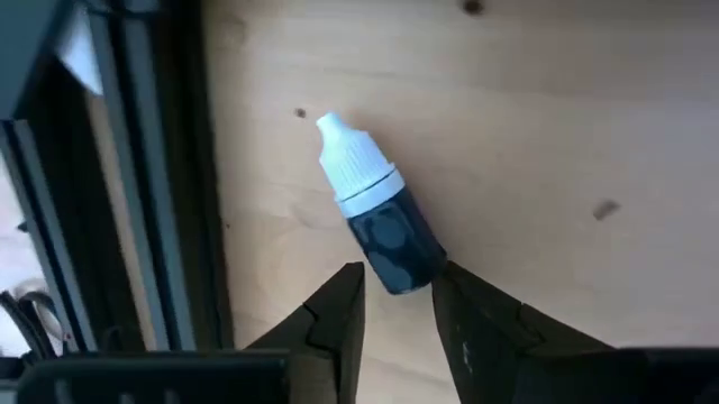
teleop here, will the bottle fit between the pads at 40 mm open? yes
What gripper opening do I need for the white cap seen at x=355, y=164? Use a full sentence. The physical width of the white cap seen at x=355, y=164 comes out to 14 mm.
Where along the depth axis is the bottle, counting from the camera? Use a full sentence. In camera coordinates, the bottle has a depth of 90 mm.
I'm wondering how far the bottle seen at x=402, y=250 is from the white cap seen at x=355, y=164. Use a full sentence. The estimated distance from the bottle seen at x=402, y=250 to the white cap seen at x=355, y=164 is 24 mm.
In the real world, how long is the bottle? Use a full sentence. The length of the bottle is about 50 mm.
